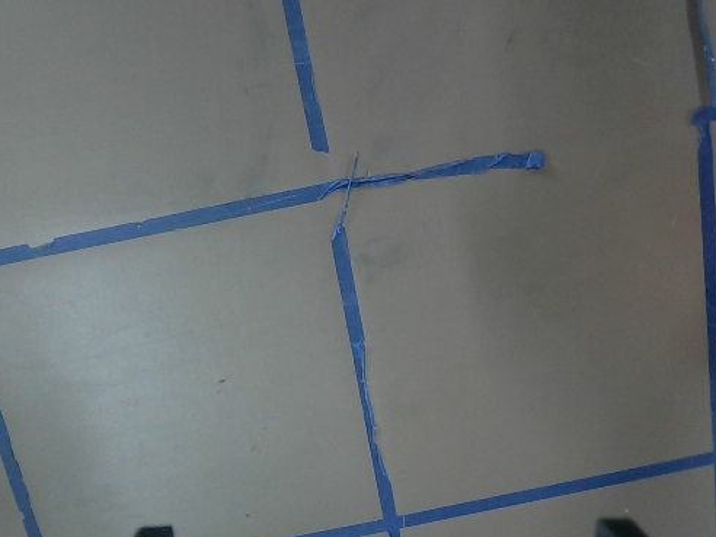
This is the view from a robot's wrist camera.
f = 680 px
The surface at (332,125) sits 41.5 cm from the camera.
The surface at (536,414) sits 46.0 cm from the camera.
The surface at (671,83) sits 42.7 cm from the camera.
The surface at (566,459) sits 46.8 cm from the camera.
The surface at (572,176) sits 43.2 cm from the camera.
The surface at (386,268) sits 43.4 cm from the camera.
